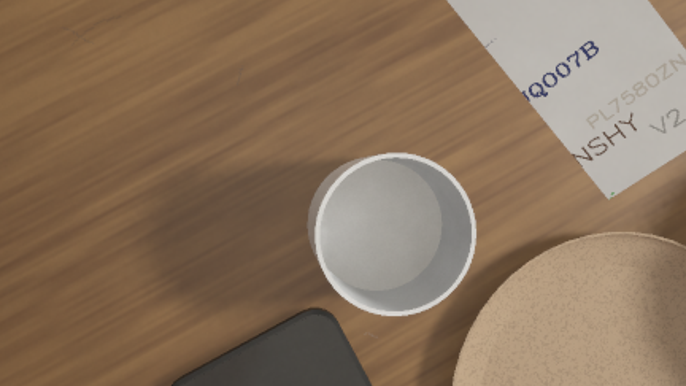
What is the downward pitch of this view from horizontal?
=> 84 degrees
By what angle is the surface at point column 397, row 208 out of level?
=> 0 degrees
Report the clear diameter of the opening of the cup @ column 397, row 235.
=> 5.1 centimetres
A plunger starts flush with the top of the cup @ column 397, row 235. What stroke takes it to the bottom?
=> 4.2 centimetres
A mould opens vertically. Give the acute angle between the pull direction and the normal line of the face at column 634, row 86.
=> 31 degrees
